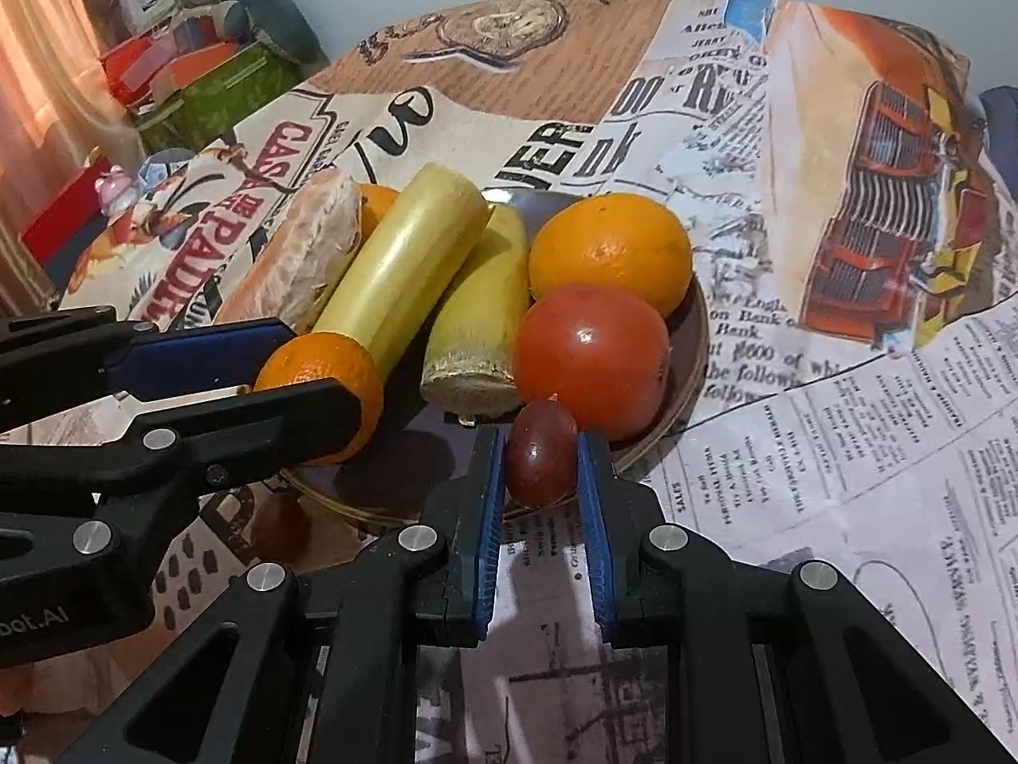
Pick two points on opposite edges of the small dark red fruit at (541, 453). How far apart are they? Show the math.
Real size ≈ 2.8 cm
Opposite edges: (539, 508), (544, 400)
Size in pixels = √((544 - 539)² + (508 - 400)²) = 108 px
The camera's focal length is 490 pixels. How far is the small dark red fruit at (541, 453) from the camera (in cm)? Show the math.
Distance from the camera = focal length × real size / size in pixels = 490 × 2.8 / 108 = 12.7 cm
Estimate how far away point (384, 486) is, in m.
0.153
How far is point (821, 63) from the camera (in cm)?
28.6
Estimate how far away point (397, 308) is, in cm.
16.3
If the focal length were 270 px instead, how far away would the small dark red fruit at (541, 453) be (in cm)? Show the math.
Distance from the camera = focal length × real size / size in pixels = 270 × 2.8 / 108 = 7.0 cm
